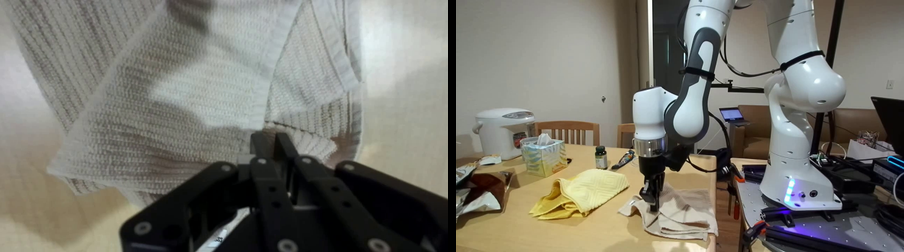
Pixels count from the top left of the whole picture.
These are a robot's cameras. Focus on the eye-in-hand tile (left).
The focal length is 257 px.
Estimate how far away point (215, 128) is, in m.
0.187
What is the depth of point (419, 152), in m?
0.213
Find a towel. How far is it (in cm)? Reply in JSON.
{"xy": [189, 105], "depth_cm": 18.1}
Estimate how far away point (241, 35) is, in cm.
17.2
